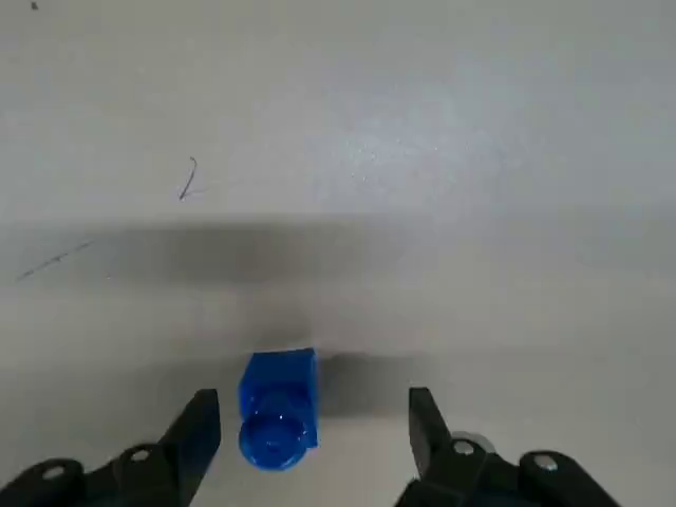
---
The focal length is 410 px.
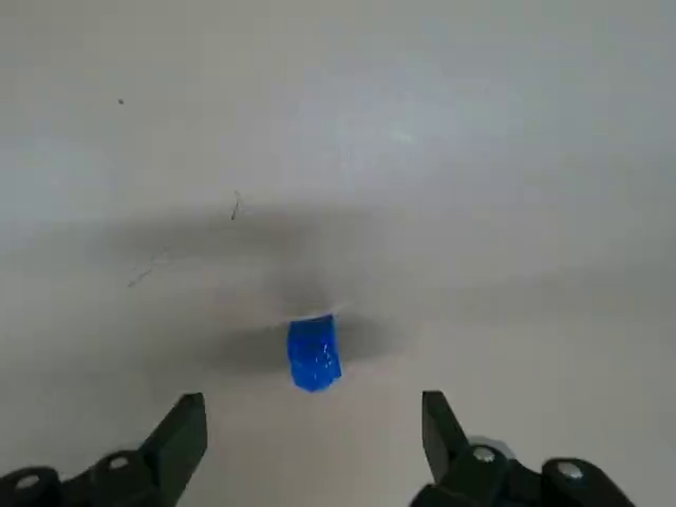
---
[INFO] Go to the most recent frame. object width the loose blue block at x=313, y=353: 31 mm.
